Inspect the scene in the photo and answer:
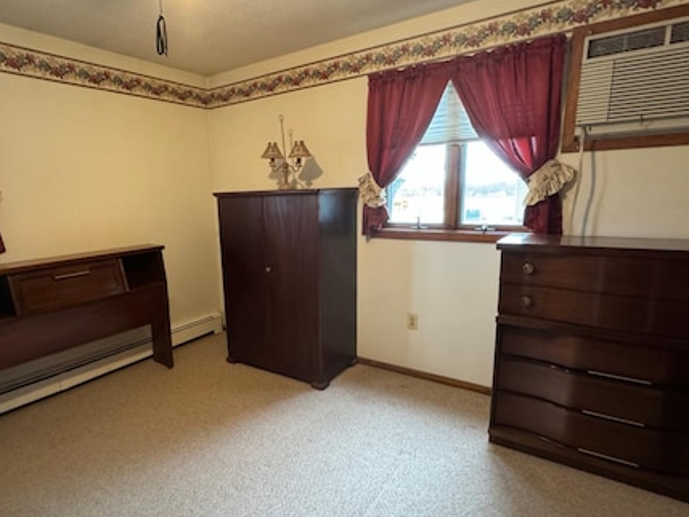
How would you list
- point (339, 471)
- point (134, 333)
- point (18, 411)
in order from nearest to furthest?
point (339, 471)
point (18, 411)
point (134, 333)

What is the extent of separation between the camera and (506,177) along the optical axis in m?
2.61

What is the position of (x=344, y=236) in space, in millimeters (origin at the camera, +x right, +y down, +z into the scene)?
(-27, -144, 2892)

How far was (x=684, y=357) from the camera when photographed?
1.83 meters

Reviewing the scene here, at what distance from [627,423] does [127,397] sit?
269 cm

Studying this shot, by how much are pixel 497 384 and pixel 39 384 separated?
9.10 ft

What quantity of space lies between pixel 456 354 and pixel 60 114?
304 cm

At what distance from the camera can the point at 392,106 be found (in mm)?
2737

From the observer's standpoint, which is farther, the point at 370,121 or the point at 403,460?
the point at 370,121

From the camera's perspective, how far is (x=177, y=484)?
176 cm

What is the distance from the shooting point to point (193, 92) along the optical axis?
3.43 m

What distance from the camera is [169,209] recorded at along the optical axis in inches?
130

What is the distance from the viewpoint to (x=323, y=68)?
9.79ft

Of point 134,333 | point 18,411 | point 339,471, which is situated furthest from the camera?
point 134,333

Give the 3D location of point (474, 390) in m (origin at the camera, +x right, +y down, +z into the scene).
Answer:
(0.80, 0.86, 2.75)

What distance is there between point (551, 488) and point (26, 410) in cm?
293

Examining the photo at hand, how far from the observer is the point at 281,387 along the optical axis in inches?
108

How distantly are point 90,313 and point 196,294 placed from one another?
46.3 inches

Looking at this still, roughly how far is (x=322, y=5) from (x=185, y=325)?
8.62ft

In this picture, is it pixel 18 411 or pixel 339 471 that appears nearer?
pixel 339 471

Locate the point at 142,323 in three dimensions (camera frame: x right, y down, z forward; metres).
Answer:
(-1.47, 0.47, 2.77)

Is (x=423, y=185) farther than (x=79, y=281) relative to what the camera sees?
Yes

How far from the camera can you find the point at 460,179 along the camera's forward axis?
2.72 metres
